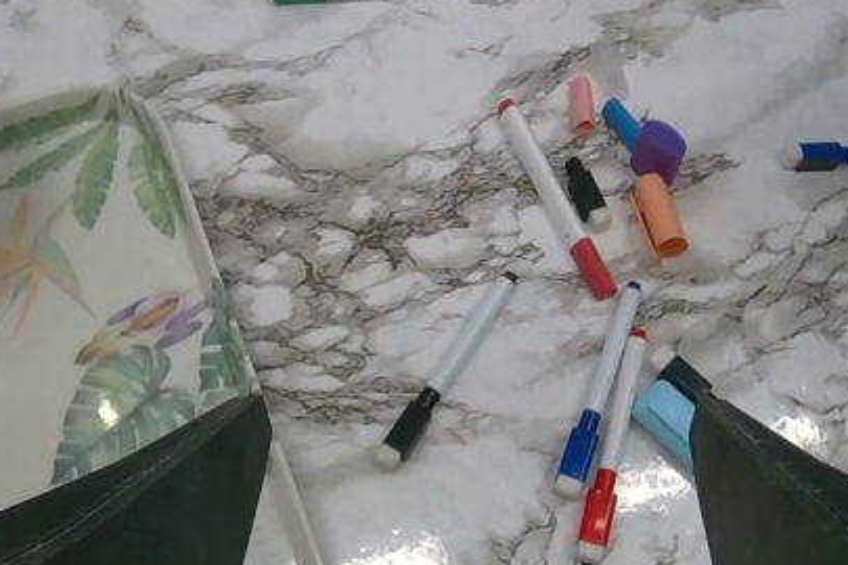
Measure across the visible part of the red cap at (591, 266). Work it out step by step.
Physical size ≈ 3.2 cm
Edges: (578, 241), (608, 296)
Size in the image = √((608 − 578)² + (296 − 241)²) = 63 px
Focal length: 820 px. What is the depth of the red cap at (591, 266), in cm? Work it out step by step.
Depth = focal length × physical size / size in the image = 820 × 3.2 / 63 = 41.7 cm
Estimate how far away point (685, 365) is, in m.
0.385
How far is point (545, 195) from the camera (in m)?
0.422
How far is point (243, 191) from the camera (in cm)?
41.9
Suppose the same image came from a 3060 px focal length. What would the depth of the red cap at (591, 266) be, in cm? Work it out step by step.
Depth = focal length × physical size / size in the image = 3060 × 3.2 / 63 = 155.4 cm
